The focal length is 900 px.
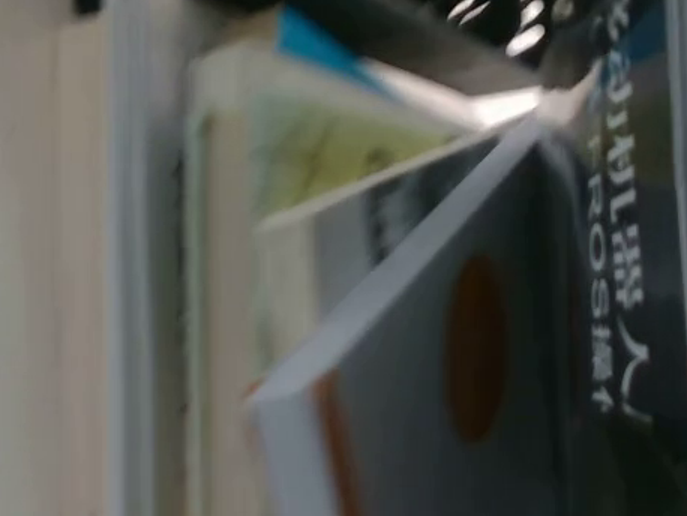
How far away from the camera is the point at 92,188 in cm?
29.6

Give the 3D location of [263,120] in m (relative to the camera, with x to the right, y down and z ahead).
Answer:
(-0.022, -0.037, 0.245)

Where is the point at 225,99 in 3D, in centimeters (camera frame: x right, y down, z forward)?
(-3.2, -4.3, 24.4)

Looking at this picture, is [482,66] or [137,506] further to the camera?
[482,66]

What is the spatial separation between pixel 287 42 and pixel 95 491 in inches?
6.18

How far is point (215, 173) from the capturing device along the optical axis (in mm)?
244

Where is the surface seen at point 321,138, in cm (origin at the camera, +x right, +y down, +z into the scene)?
(-0.6, -3.5, 26.7)

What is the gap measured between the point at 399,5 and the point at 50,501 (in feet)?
0.686

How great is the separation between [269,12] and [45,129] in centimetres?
8.5

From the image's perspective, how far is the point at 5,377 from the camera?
285 millimetres

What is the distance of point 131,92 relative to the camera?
27.5 centimetres

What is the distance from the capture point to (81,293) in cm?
29.8

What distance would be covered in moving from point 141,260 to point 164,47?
6.8 cm

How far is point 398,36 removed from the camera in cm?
35.7

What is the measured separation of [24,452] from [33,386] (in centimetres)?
2.1

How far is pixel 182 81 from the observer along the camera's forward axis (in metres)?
0.287

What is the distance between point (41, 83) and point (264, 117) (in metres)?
0.102

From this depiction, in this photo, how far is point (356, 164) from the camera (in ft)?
0.917

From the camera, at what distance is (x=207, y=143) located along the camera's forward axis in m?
0.245

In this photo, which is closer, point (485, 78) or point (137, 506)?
point (137, 506)
